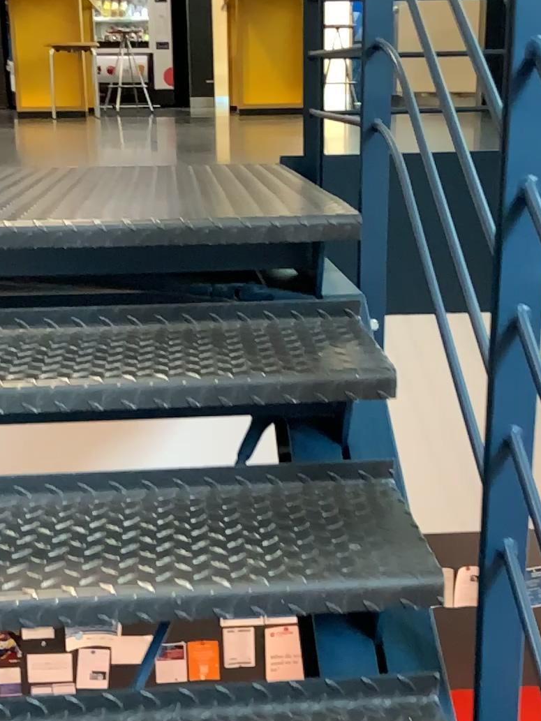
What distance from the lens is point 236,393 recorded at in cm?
152

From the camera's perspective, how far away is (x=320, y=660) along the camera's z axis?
1.34 meters

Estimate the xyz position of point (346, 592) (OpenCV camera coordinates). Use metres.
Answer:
(0.09, 0.27, 1.28)

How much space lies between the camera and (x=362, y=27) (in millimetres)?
1962

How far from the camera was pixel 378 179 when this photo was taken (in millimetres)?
1828

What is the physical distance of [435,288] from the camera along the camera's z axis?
62.1 inches

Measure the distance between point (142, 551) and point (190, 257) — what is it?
576 mm

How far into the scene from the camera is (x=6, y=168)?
2646mm

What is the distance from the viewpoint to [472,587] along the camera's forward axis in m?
1.33

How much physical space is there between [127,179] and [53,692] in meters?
1.29

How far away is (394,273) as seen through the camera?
172 centimetres

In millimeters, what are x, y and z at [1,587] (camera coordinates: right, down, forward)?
(-310, 261, 1269)

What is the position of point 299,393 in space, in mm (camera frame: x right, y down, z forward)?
(40, 46, 1523)

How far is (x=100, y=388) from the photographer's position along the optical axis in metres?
1.53

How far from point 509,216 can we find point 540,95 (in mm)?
126
